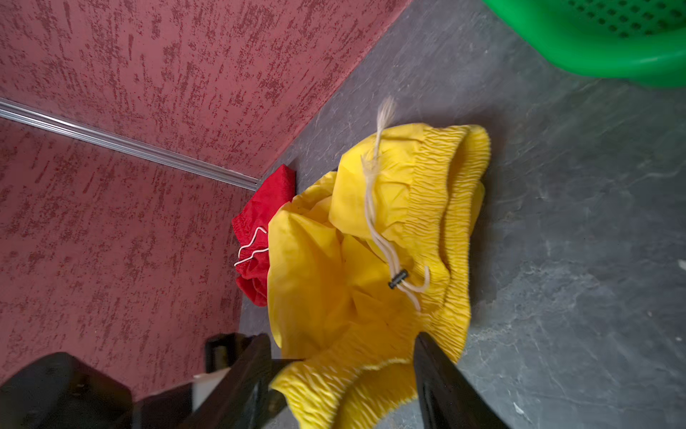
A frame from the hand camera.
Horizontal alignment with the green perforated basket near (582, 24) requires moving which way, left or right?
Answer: right
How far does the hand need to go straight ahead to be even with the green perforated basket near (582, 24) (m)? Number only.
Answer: 0.183
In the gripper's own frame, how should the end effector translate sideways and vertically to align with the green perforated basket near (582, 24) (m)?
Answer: right: 0.209, up: 0.127
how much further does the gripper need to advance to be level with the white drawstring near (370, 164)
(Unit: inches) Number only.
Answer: 9.2
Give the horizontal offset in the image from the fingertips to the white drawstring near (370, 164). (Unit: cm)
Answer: right: 4.3
